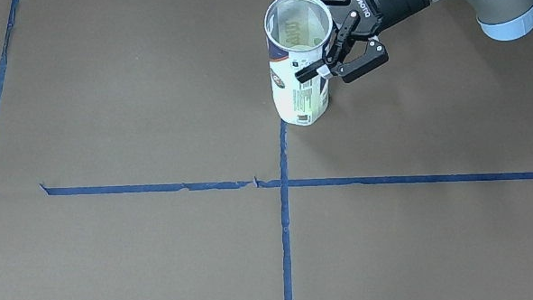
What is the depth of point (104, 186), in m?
0.82
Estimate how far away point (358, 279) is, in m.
0.79
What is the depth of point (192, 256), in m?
0.79
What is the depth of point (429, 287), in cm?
78.7
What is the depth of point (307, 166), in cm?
84.4
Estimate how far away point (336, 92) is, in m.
0.89
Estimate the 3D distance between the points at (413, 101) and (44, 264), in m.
0.53
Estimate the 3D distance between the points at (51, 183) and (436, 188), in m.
0.51
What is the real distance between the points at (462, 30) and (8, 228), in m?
0.68
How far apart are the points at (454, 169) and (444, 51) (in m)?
0.18
